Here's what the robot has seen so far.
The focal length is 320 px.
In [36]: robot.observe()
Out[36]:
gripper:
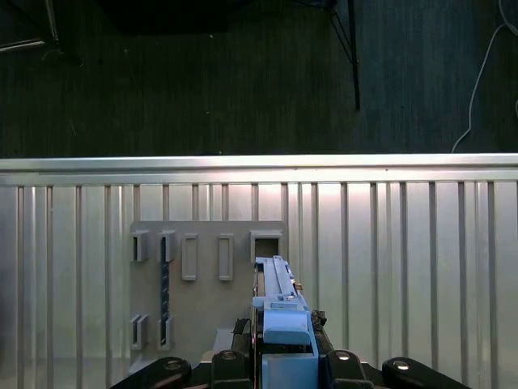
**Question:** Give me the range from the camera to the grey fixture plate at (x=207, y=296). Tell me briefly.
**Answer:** The camera is separated from the grey fixture plate at (x=207, y=296) by 41.6 cm.

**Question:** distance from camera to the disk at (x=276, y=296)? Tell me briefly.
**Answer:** From where the picture was taken, the disk at (x=276, y=296) is about 16.1 cm away.

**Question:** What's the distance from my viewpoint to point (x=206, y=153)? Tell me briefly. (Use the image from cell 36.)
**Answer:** Seen from the camera, point (x=206, y=153) lies at a depth of 124.7 cm.

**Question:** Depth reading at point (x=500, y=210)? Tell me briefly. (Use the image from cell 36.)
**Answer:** From where the picture was taken, point (x=500, y=210) is about 42.6 cm away.

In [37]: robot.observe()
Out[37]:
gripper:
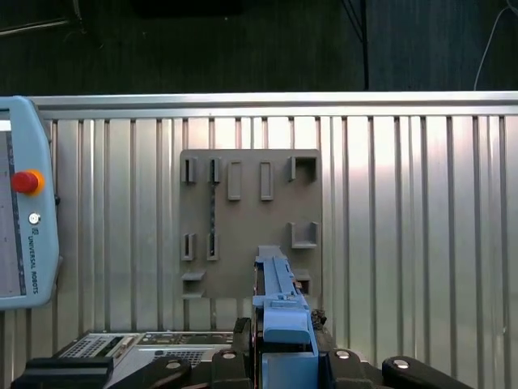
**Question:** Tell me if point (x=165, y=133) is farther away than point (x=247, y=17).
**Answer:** no

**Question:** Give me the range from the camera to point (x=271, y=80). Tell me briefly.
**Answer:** Relative to the camera, point (x=271, y=80) sits at a depth of 129.9 cm.

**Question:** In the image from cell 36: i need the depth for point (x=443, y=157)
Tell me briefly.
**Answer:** The camera is separated from point (x=443, y=157) by 42.7 cm.

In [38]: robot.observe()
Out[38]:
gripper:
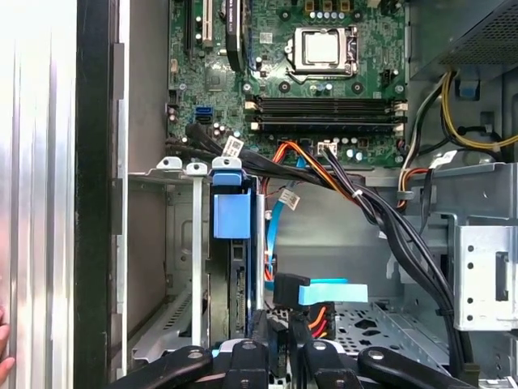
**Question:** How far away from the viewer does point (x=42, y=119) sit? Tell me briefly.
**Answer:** The estimated depth of point (x=42, y=119) from the camera is 34.9 cm.

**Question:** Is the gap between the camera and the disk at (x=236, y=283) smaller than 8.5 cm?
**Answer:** no

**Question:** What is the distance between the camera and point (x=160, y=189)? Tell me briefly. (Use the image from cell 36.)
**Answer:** The range from the camera to point (x=160, y=189) is 42.7 cm.

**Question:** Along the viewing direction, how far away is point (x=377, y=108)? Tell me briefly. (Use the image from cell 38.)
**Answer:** The z-distance from the camera to point (x=377, y=108) is 32.4 cm.

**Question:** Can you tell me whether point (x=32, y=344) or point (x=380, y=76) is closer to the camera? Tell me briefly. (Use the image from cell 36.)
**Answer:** Depth-wise, of point (x=32, y=344) and point (x=380, y=76), the nearer is point (x=32, y=344).

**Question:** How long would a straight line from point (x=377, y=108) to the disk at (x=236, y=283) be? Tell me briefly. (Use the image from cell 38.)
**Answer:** The Euclidean distance from point (x=377, y=108) to the disk at (x=236, y=283) measures 23.3 cm.

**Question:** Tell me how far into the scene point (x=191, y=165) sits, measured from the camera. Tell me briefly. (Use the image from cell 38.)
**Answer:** Point (x=191, y=165) has a depth from the camera of 19.0 cm.

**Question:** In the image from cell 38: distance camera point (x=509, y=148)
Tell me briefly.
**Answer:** Point (x=509, y=148) has a depth from the camera of 32.0 cm.

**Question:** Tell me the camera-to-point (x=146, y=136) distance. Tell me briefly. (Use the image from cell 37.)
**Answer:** The depth of point (x=146, y=136) is 47.7 cm.

